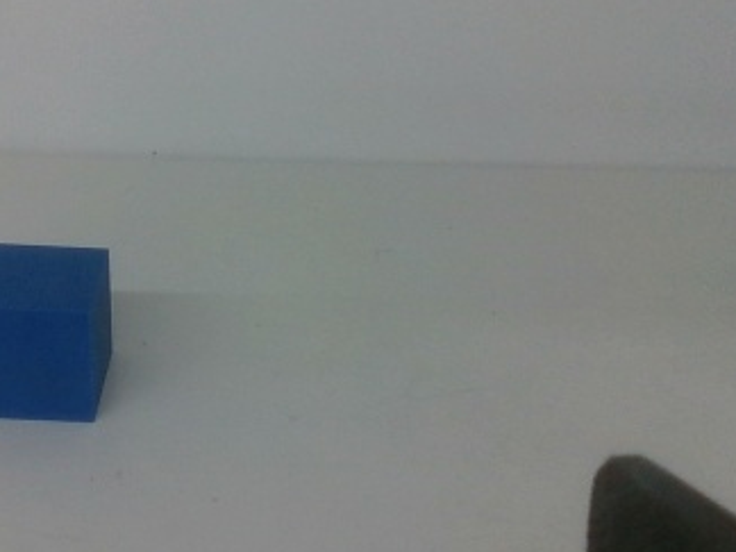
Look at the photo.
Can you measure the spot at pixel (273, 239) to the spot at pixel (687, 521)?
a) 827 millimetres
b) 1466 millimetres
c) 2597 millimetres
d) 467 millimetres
d) 467 millimetres
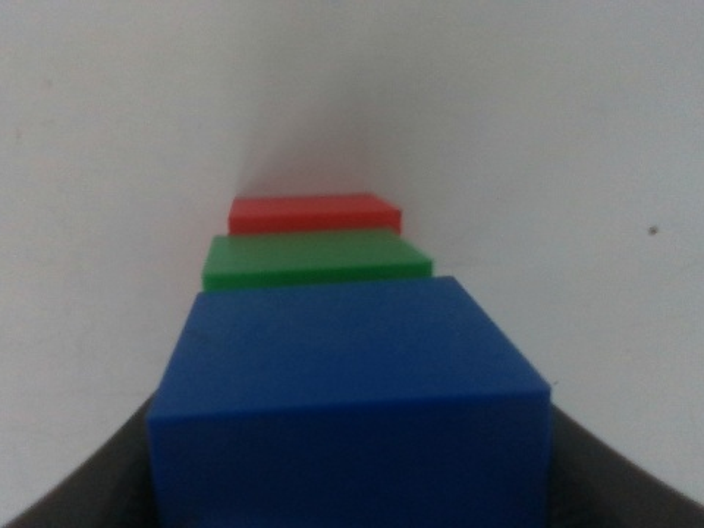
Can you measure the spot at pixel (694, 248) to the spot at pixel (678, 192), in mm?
23 millimetres
